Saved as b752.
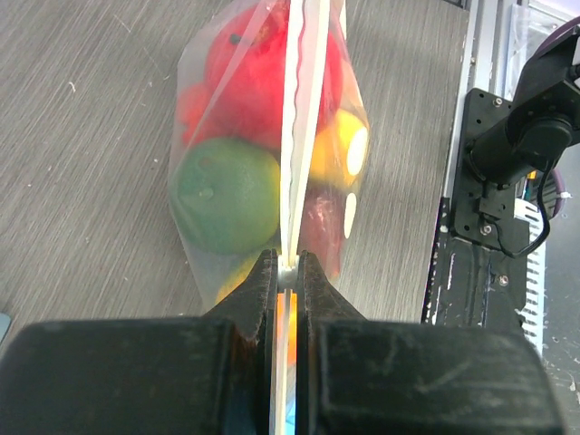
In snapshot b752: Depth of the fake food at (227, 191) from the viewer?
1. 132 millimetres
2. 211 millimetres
2
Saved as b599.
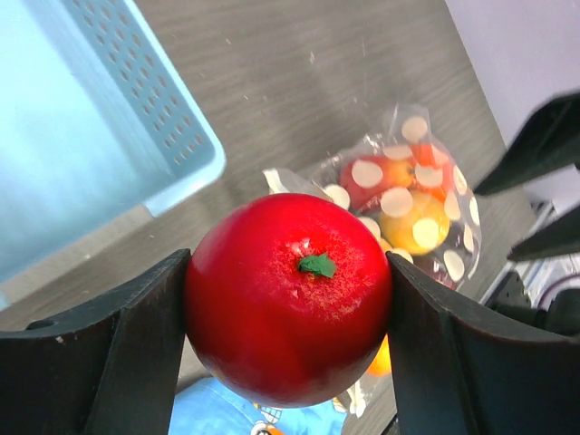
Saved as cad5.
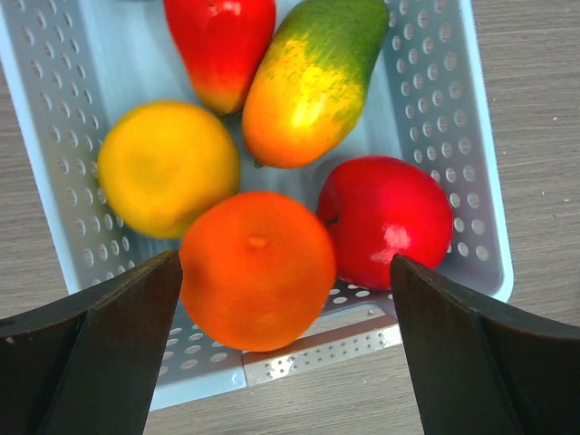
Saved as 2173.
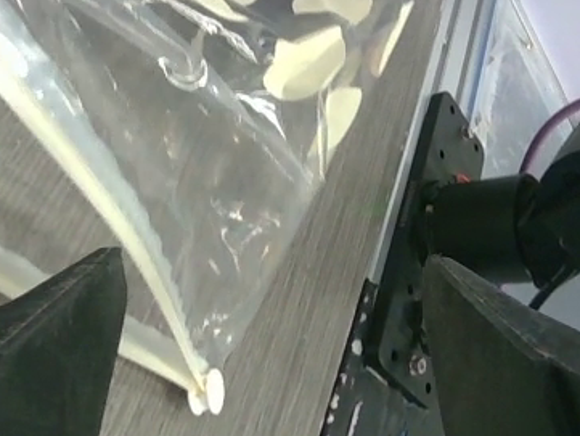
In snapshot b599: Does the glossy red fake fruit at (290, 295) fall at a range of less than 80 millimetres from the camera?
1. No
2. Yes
1
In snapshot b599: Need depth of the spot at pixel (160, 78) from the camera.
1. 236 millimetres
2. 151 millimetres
1
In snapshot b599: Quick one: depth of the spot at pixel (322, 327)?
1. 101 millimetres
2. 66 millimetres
1
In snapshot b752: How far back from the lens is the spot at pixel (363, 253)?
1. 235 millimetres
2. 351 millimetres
2
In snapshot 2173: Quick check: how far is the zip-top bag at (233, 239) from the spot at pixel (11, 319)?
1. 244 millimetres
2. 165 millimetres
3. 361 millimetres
2
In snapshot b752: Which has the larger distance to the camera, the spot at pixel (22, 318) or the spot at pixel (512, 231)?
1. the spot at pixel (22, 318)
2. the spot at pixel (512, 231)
2
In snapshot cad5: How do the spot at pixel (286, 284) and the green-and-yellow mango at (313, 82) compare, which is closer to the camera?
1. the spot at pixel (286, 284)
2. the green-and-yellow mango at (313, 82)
1
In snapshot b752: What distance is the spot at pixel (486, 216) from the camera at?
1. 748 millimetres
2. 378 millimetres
2
